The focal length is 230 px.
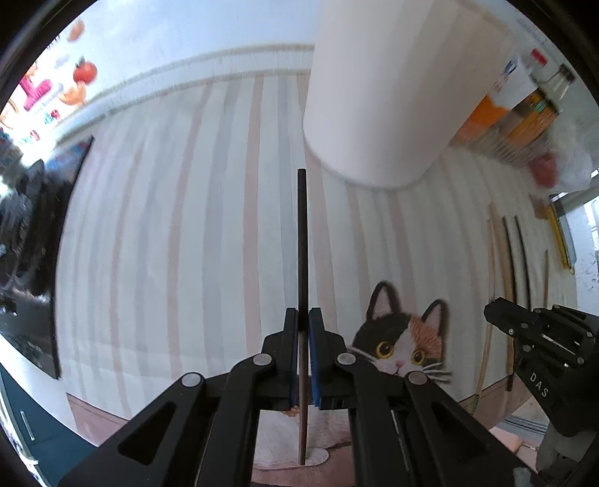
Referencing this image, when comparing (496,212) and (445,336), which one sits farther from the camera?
(496,212)

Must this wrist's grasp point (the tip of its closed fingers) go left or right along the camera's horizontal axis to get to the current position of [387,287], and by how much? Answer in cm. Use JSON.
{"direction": "right", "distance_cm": 7.9}

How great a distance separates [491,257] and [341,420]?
0.840 feet

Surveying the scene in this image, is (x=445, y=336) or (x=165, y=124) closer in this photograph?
(x=445, y=336)

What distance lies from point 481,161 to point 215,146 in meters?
0.38

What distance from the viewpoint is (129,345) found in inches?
6.86

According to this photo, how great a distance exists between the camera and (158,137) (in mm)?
231

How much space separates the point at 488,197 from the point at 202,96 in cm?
43.3

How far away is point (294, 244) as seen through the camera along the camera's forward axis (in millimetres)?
206

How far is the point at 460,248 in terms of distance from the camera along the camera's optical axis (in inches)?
8.47

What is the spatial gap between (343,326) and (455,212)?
7.39 inches

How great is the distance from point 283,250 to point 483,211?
0.867 feet

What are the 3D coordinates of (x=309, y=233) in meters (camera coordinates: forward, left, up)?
(0.209, -0.006, 0.018)

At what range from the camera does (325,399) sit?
0.208 ft

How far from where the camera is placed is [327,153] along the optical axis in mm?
199

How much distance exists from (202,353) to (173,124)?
28.1 centimetres

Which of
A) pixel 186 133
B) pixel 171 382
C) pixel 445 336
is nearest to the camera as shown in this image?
pixel 171 382

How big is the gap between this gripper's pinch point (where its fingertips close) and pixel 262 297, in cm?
7.2

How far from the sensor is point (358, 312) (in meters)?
0.20

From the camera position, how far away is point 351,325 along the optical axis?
0.19m

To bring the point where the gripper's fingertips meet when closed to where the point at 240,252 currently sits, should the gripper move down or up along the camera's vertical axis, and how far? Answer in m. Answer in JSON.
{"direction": "up", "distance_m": 0.036}

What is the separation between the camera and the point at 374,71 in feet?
0.32

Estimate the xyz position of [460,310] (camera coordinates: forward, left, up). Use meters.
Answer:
(0.199, -0.171, -0.061)

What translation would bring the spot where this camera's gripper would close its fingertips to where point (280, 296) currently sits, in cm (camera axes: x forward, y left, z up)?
(6.5, 1.8, -0.2)

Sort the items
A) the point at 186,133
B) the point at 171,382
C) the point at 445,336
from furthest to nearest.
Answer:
the point at 186,133, the point at 445,336, the point at 171,382

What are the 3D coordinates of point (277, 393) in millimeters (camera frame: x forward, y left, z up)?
(63, 8, -45)
